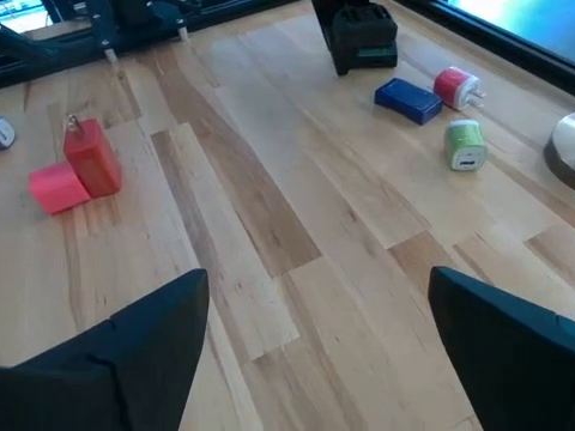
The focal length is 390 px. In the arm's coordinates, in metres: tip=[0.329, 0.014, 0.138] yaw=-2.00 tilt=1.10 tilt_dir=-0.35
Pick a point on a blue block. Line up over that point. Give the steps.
Blue block: at (400, 96)
Spot straight below the gripper: (350, 423)
Offset right in the image ≈ 0.082 m
Offset up in the image ≈ 0.296 m
Image right, in the arm's axes = (cos(yaw), sin(yaw)) = (cos(-2.00), sin(-2.00)) = (-0.416, -0.909)
Image up, in the arm's axes = (-sin(yaw), cos(yaw)) = (0.909, -0.416)
Move = offset right · image right + offset up · image up = 0.082 · (-0.416, -0.909) + 0.296 · (0.909, -0.416) = (0.235, -0.198) m
New position = tip + move = (0.329, 0.014) + (0.235, -0.198) = (0.564, -0.184) m
Distance to move = √(0.235² + (-0.198)²) = 0.307 m
Already lined up (within 0.02 m)? 0.307 ≥ 0.02, so no
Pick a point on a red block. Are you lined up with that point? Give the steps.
Red block: at (89, 153)
Spot straight below the gripper: (350, 423)
Offset right in the image ≈ -0.198 m
Offset up in the image ≈ 0.201 m
Image right, in the arm's axes = (cos(yaw), sin(yaw)) = (cos(-2.00), sin(-2.00)) = (-0.416, -0.909)
Image up, in the arm's axes = (-sin(yaw), cos(yaw)) = (0.909, -0.416)
Move = offset right · image right + offset up · image up = -0.198 · (-0.416, -0.909) + 0.201 · (0.909, -0.416) = (0.265, 0.096) m
New position = tip + move = (0.329, 0.014) + (0.265, 0.096) = (0.594, 0.110) m
Distance to move = √(0.265² + 0.096²) = 0.282 m
Lined up (within 0.02 m)? 0.282 ≥ 0.02, so no
